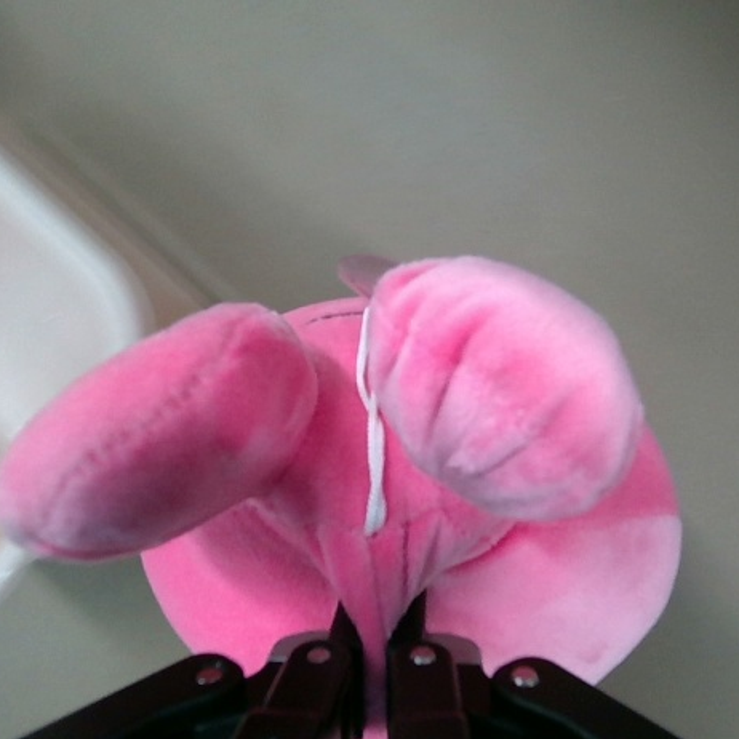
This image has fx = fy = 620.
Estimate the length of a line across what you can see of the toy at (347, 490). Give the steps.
Physical span: about 16.5 cm
Endpoints: (27, 546), (654, 438)
Span in pixels = sqrt((654 - 27)^2 + (546 - 438)^2) = 636 px
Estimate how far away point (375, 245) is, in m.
0.41
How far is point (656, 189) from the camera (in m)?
0.38
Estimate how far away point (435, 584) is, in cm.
15.1
